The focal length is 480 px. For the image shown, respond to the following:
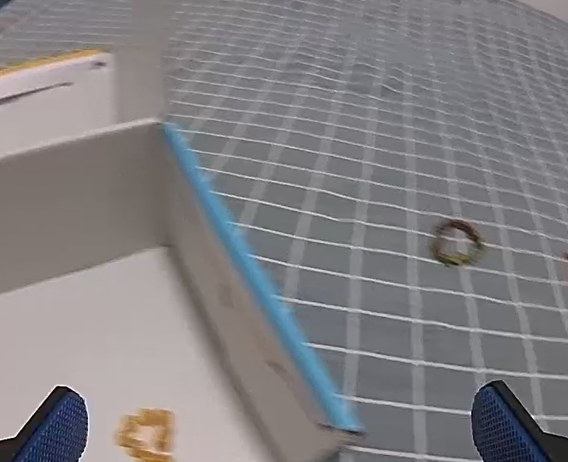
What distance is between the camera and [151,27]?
0.803 metres

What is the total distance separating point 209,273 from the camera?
0.953 ft

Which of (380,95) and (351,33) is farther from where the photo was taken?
(351,33)

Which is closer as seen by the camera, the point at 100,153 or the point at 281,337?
the point at 281,337

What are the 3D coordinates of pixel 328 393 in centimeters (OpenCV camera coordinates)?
(1.8, 6.6, 18.9)

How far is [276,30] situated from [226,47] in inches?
5.14

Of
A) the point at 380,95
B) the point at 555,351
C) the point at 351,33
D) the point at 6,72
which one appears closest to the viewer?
the point at 555,351

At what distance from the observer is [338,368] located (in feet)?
1.060

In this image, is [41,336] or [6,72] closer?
[41,336]

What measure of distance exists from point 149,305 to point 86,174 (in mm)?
107

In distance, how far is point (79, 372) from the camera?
293 millimetres

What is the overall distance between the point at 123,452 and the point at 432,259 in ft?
0.988

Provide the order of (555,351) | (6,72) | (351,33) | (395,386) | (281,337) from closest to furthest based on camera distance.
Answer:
(281,337) < (395,386) < (555,351) < (6,72) < (351,33)

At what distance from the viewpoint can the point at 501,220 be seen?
47.9 cm

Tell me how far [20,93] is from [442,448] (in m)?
0.520

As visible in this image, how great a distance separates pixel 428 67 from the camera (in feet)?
2.589

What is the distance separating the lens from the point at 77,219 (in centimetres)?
32.0

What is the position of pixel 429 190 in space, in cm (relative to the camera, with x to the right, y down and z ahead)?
(15.8, -4.5, 50.5)

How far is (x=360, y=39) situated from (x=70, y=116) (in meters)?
0.575

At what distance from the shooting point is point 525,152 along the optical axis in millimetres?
619

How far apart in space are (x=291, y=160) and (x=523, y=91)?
548mm

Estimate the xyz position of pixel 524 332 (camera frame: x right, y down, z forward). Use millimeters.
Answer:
(202, 82, 360)

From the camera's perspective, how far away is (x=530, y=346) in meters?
0.349
